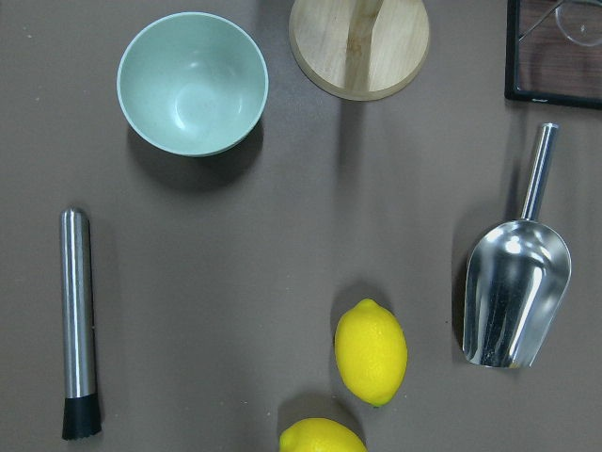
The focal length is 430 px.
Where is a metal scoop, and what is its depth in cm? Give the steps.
Location: (519, 264)
Opposite edges: (488, 232), (570, 268)
Apparent span = √((570 − 488)² + (268 − 232)²) = 90 px
Actual span ≈ 8.4 cm
Distance from the camera = focal length × actual span / apparent span = 430 × 8.4 / 90 = 40.1 cm
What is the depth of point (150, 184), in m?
0.434
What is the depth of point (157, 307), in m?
0.421
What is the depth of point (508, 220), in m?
0.410
